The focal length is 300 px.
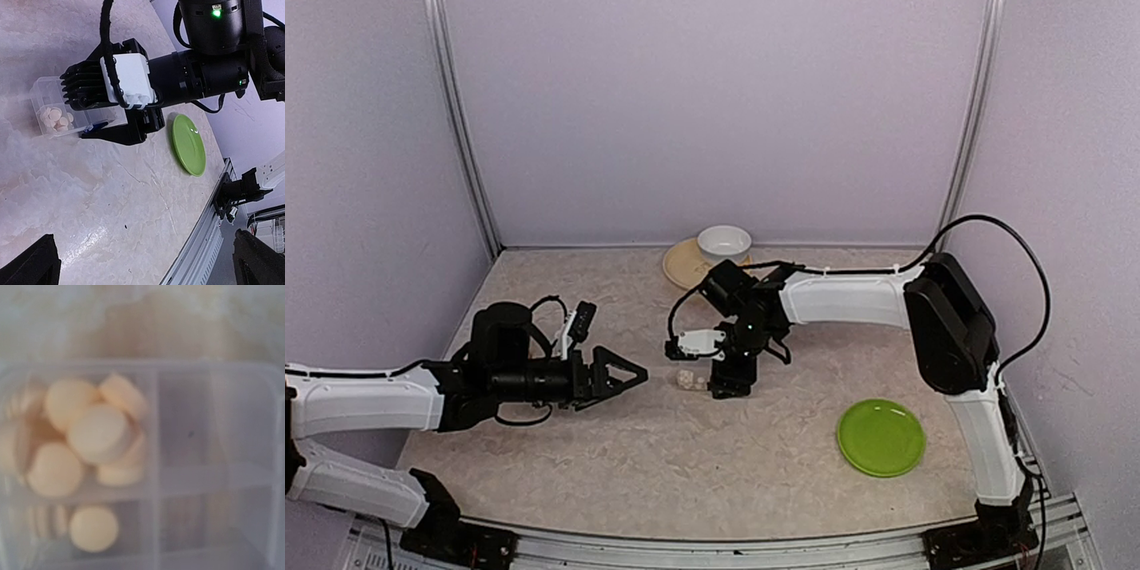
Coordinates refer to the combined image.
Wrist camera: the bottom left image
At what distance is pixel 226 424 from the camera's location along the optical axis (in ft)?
0.329

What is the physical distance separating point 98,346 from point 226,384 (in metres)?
0.043

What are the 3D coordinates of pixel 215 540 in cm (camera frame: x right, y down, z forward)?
(2.6, 4.1, 10.4)

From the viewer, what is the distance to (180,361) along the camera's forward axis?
0.313ft

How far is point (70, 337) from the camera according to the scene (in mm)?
89

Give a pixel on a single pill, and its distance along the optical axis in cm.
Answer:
(93,529), 7.1 cm

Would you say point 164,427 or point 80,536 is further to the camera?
point 164,427

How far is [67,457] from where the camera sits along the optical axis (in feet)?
0.182

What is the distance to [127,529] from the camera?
0.097 m

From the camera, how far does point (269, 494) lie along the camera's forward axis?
0.345ft

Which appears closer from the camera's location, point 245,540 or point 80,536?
point 80,536

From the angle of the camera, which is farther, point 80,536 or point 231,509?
point 231,509

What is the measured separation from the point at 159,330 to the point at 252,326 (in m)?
0.034

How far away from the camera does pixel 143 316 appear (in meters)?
0.092

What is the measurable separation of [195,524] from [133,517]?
22mm

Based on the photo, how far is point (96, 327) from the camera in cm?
9.0

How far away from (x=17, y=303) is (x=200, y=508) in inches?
3.53

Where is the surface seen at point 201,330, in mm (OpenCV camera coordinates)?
(19, -32, 96)
